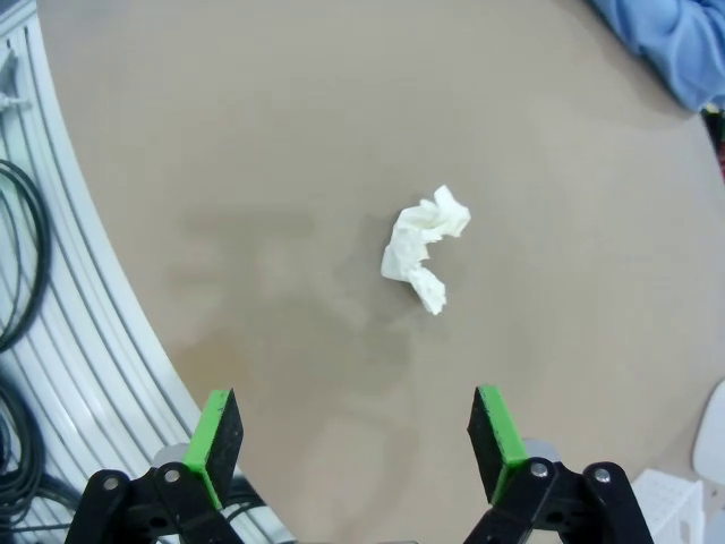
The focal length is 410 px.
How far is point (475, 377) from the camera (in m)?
0.283
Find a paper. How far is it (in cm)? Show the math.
Location: (421, 226)
Edge pixels: (412, 285), (440, 187)
Apparent size = √((440 − 412)² + (285 − 187)²) = 102 px
True size ≈ 6.0 cm
Distance = focal length × true size / apparent size = 410 × 6.0 / 102 = 24.1 cm
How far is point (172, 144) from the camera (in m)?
0.236
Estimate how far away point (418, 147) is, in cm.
27.0
